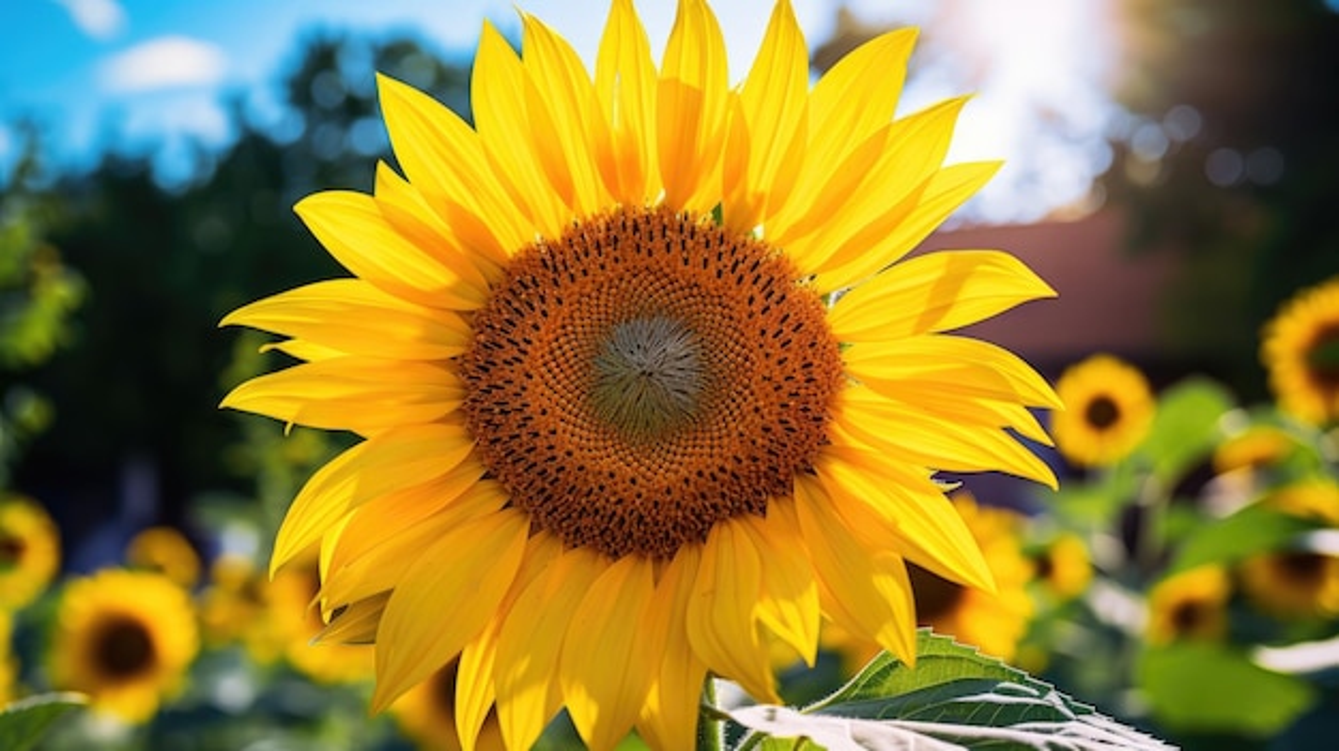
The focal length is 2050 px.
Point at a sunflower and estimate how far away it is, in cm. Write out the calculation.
Pixel: (978, 604)
Opposite edges: (972, 642), (995, 508)
Size in pixels = √((995 - 972)² + (642 - 508)²) = 136 px
Actual size ≈ 15.1 cm
Distance from the camera = focal length × actual size / size in pixels = 2050 × 15.1 / 136 = 227.6 cm
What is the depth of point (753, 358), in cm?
134.1
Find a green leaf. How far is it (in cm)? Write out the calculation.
Pixel: (1220, 690)
Opposite edges: (1139, 675), (1307, 707)
Size in pixels = √((1307 - 1139)² + (707 - 675)²) = 171 px
Actual size ≈ 17.0 cm
Distance from the camera = focal length × actual size / size in pixels = 2050 × 17.0 / 171 = 203.8 cm
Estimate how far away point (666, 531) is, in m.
1.320
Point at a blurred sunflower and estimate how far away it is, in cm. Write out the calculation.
Pixel: (122, 640)
Opposite edges: (90, 704), (161, 574)
Size in pixels = √((161 - 90)² + (704 - 574)²) = 148 px
Actual size ≈ 19.5 cm
Distance from the camera = focal length × actual size / size in pixels = 2050 × 19.5 / 148 = 270.1 cm
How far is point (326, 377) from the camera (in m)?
1.309
